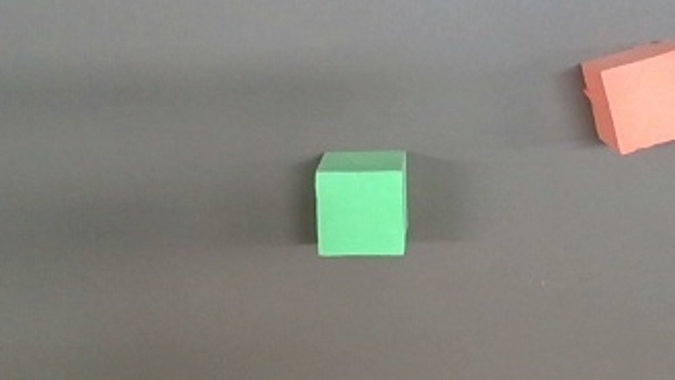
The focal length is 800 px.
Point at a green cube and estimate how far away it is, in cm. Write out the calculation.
Location: (364, 202)
Opposite edges: (314, 204), (407, 204)
Size in pixels = 407 − 314 = 93 px
Physical size ≈ 6.2 cm
Depth = focal length × physical size ÷ size in pixels = 800 × 6.2 ÷ 93 = 53.3 cm
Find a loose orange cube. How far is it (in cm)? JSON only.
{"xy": [645, 97], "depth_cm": 52.0}
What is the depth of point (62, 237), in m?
0.60
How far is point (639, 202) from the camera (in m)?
0.60
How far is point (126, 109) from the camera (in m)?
0.58
